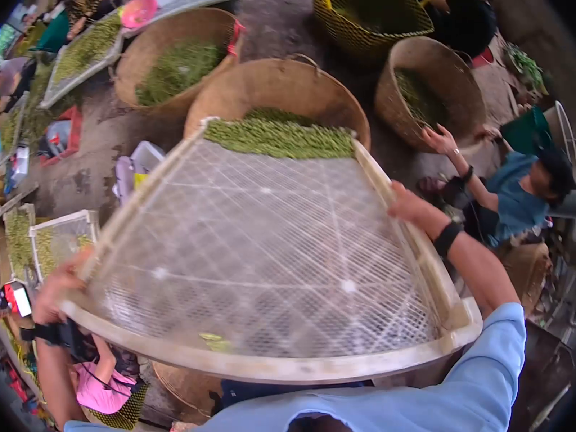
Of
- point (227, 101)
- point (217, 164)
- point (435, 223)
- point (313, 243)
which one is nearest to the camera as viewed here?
point (435, 223)

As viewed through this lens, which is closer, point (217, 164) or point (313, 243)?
point (313, 243)

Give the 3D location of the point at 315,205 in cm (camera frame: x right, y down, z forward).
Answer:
(5.8, -2.3, 46.6)

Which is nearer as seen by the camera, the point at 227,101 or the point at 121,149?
the point at 227,101

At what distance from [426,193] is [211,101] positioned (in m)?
1.213

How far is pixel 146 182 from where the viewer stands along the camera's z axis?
43.4cm

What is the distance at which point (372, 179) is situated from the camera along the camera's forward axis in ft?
1.723

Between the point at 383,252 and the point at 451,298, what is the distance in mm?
147

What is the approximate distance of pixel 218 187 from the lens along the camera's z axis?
0.504 meters

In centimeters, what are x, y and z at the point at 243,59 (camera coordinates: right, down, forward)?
(-24.1, -87.1, 98.7)

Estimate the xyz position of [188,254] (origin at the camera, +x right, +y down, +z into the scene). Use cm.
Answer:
(-16.4, 6.5, 33.7)

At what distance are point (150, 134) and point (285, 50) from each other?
0.871m

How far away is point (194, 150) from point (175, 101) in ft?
0.690

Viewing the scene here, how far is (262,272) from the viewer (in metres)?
0.320

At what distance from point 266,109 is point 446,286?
971 millimetres

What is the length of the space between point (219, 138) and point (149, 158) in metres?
0.379

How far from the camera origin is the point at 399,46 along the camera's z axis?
69.6 centimetres

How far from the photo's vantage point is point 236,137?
2.263ft

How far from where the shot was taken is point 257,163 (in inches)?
23.86

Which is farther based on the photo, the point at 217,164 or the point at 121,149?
the point at 121,149

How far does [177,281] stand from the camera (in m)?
0.292

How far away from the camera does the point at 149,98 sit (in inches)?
28.19

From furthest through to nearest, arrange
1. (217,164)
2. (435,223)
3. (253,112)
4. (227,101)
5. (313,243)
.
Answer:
(253,112)
(227,101)
(217,164)
(313,243)
(435,223)
